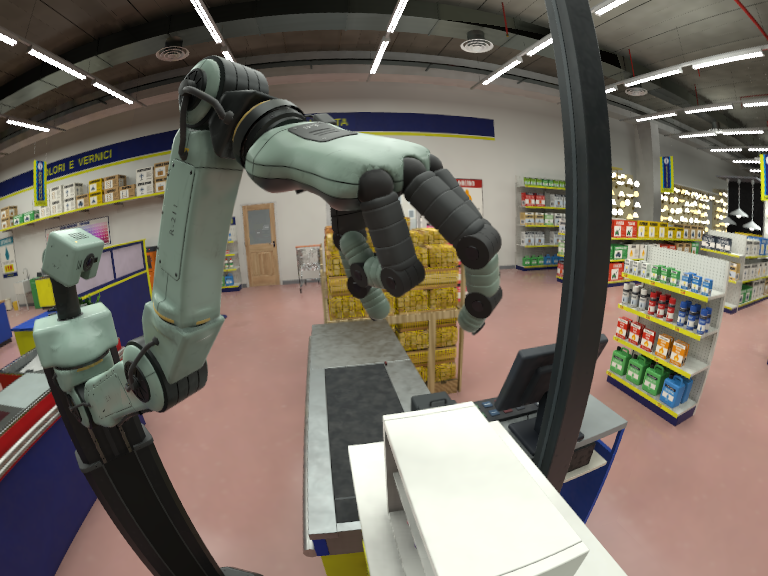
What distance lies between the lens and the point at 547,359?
3.465 feet

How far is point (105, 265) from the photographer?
3.506 metres

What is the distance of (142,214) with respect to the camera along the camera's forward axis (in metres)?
7.084

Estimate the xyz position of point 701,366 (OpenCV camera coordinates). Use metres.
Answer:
(2.697, 0.667, 1.990)

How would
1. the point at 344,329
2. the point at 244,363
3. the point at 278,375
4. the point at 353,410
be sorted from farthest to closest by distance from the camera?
the point at 244,363, the point at 278,375, the point at 344,329, the point at 353,410

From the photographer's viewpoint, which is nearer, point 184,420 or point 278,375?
point 184,420

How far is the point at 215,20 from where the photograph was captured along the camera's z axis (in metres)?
3.847

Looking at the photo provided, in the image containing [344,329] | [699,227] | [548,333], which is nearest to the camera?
[344,329]

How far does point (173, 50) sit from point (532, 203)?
28.769 ft

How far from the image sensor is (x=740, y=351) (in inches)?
115.15

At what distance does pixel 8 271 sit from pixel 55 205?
12.050 ft

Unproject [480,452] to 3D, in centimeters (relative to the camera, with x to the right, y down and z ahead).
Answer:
(11.8, 20.1, 37.8)

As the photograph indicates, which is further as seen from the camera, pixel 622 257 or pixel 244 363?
pixel 622 257

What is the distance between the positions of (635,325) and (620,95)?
983.0 centimetres

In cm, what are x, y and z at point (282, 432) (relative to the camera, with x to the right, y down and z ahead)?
(-83.4, 118.8, 258.0)

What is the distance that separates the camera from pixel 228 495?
183.2 centimetres

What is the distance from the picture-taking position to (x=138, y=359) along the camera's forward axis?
323mm

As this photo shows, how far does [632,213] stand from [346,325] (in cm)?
1167.8

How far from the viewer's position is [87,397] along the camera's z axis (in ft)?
1.548

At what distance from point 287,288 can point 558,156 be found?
8359 mm

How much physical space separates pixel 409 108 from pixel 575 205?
26.680 feet

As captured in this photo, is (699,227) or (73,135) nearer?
(73,135)

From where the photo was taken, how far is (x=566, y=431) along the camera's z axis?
91.8 centimetres
